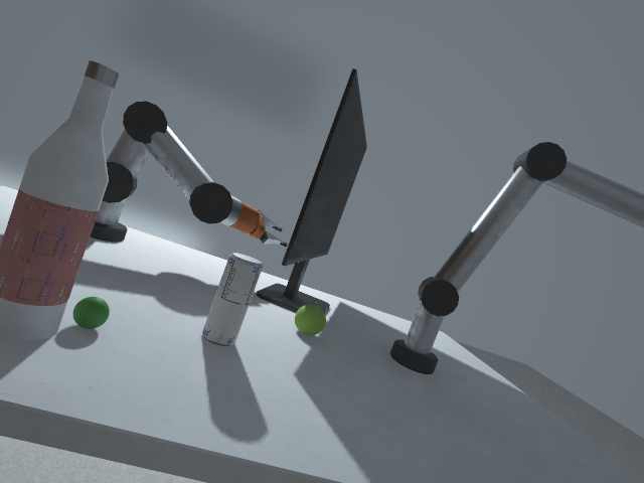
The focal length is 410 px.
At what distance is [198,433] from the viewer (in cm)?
38.2

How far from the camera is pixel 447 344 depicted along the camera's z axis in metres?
1.24

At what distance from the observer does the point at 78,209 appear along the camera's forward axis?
428 millimetres

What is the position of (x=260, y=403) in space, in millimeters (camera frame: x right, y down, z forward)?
(-73, 191, 479)

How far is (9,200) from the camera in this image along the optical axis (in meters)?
1.02

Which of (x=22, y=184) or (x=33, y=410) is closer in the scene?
(x=33, y=410)

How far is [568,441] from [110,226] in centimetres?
107.1

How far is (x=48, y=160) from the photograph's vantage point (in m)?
0.41

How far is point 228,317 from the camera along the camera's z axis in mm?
596

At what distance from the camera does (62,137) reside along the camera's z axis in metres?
0.42

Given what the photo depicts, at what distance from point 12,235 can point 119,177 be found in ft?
1.93

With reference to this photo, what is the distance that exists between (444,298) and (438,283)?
0.109 ft

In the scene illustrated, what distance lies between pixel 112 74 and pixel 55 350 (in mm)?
300

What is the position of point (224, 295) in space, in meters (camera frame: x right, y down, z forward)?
(-0.142, 0.079, 0.594)

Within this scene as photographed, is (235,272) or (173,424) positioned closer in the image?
(173,424)

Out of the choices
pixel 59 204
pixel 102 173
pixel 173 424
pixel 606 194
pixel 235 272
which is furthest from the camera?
pixel 606 194

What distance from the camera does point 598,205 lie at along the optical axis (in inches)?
32.37
